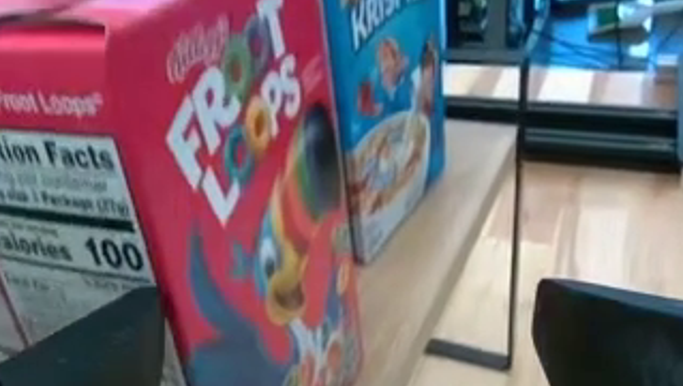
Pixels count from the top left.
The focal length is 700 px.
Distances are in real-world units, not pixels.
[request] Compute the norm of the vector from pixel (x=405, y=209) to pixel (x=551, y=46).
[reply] Around 260.5 cm.
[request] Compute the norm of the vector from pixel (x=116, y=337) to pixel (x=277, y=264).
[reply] Around 6.4 cm.
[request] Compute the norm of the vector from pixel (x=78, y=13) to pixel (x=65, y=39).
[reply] Around 0.6 cm.
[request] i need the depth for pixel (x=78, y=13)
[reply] Around 9.9 cm.
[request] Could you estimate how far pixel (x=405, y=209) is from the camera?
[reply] Around 26.5 cm.
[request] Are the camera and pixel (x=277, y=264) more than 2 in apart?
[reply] Yes.
